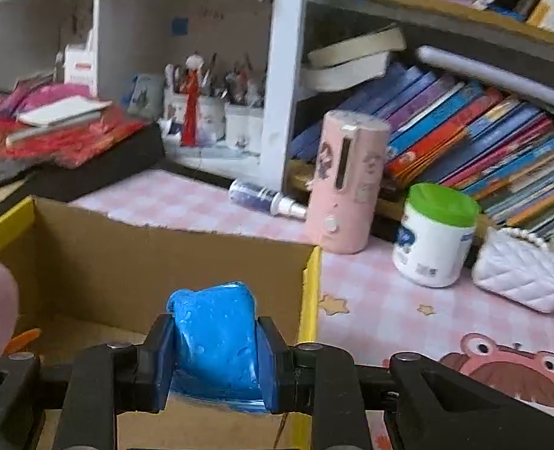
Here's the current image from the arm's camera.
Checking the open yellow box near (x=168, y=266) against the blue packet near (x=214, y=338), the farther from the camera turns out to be the open yellow box.
